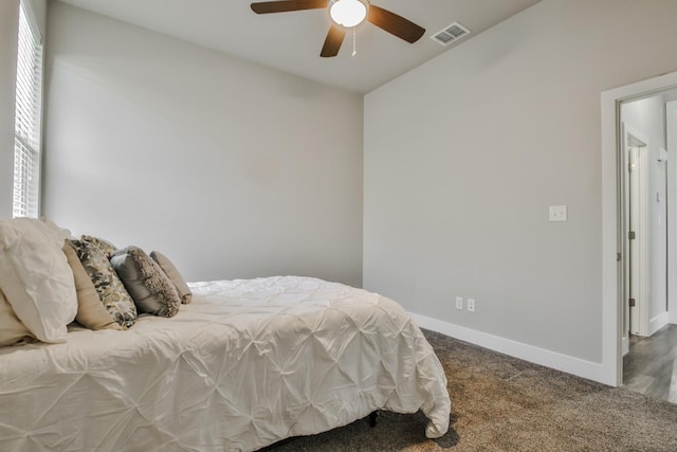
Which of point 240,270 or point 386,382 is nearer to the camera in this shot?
point 386,382

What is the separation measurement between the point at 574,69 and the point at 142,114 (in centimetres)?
353

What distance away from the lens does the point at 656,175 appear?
12.0ft

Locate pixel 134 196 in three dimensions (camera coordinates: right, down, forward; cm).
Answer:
(-180, -26, 301)

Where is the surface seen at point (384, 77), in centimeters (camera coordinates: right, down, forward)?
(54, -173, 400)

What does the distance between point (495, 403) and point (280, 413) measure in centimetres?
134

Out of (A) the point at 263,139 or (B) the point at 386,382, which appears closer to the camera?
(B) the point at 386,382

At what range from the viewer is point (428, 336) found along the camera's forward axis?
337 centimetres

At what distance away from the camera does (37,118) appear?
2590 millimetres

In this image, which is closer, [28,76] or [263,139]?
[28,76]

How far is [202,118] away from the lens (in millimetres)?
3344

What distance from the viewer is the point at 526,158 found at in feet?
9.18

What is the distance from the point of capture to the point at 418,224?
3.72 metres

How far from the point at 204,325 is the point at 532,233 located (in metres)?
2.53

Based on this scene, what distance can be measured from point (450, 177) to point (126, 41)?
320 centimetres

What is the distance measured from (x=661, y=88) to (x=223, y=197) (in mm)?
3477

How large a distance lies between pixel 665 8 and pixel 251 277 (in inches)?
150

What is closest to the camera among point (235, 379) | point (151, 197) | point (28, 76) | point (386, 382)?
point (235, 379)

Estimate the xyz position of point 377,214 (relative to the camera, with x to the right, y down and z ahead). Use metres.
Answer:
(0.48, -0.15, 4.26)

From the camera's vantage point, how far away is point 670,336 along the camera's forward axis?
3412 millimetres

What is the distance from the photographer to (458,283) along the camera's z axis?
331 cm

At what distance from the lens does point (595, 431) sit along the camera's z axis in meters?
1.77

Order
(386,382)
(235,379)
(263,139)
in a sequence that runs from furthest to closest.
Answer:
(263,139) > (386,382) > (235,379)
